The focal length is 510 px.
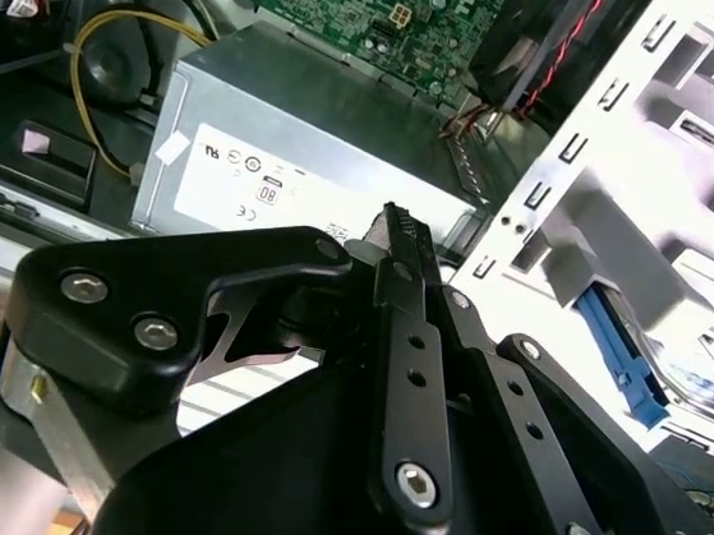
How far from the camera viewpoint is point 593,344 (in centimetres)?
44.8

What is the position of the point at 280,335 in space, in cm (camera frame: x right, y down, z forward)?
(-1.6, 1.5, 10.9)

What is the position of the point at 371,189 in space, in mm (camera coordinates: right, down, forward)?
(6, -33, 213)

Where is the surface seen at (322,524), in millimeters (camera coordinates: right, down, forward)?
(-4, 32, 62)

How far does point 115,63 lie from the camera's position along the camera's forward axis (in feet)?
1.098

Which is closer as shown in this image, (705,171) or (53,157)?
(53,157)

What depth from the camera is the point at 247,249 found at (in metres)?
0.102

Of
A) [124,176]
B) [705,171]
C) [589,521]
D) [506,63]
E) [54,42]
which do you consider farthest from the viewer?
[705,171]

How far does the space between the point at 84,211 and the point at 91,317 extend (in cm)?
17.6

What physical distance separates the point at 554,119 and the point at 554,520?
16.1 cm

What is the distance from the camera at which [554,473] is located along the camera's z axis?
2.91 inches

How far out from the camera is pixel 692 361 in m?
0.329

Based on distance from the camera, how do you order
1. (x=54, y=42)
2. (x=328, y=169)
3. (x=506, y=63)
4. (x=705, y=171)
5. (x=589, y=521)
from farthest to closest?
(x=705, y=171) > (x=54, y=42) > (x=506, y=63) > (x=328, y=169) > (x=589, y=521)

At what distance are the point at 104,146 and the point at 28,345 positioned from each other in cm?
24.6

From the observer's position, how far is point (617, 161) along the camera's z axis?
354 millimetres

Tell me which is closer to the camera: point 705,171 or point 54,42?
point 54,42

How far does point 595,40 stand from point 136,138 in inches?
10.99

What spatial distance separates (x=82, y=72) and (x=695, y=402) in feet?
1.419

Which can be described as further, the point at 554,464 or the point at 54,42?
the point at 54,42

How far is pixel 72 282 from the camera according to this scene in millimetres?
75

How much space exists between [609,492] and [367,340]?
0.051 m

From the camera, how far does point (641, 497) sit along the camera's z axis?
8.2cm

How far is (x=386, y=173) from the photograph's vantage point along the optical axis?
20.9 centimetres
